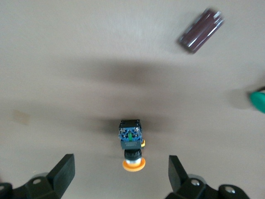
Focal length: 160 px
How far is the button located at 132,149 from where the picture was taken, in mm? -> The camera is 262 mm from the button located at 132,149.
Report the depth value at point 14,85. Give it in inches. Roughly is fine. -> Approximately 10 in.
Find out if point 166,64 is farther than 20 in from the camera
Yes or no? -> no
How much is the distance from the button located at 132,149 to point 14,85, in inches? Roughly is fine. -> roughly 9 in
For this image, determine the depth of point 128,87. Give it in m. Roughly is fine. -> Close to 0.25 m.
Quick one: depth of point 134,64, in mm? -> 242 mm, roughly.
